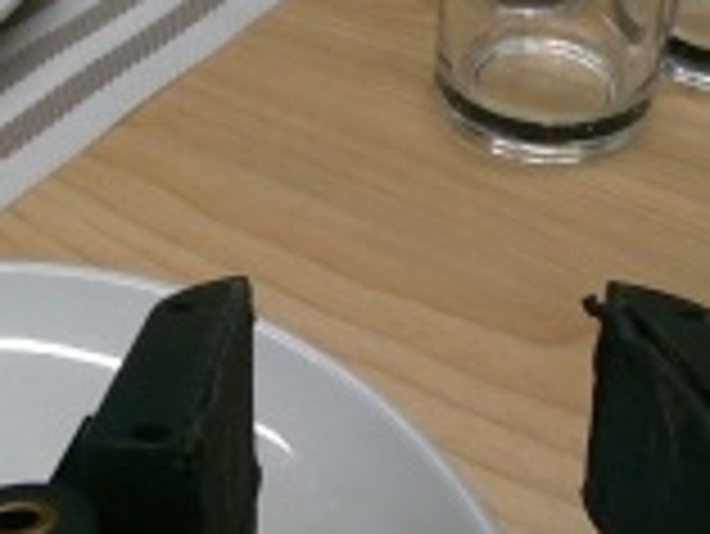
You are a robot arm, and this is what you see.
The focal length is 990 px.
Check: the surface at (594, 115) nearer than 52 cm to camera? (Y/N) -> Y
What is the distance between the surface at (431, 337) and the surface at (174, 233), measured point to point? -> roughly 7 cm
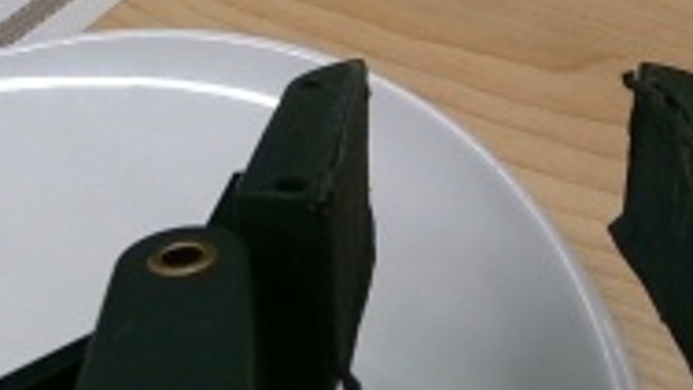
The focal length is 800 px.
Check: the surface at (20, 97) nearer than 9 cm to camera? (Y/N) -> N
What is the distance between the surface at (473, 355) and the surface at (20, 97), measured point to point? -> roughly 12 cm
